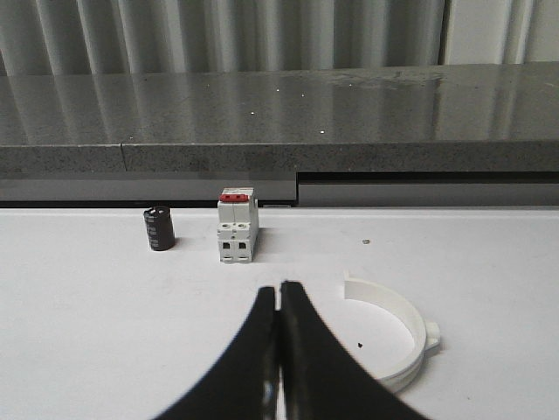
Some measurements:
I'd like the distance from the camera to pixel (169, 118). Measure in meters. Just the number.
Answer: 0.683
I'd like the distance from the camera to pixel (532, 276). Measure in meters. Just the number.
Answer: 0.435
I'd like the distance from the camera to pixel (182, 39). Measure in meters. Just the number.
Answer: 1.078
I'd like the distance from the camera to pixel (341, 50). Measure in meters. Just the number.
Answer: 1.078
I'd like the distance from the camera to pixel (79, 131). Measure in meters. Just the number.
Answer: 0.626
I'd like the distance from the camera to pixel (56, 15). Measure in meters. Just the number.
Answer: 1.094
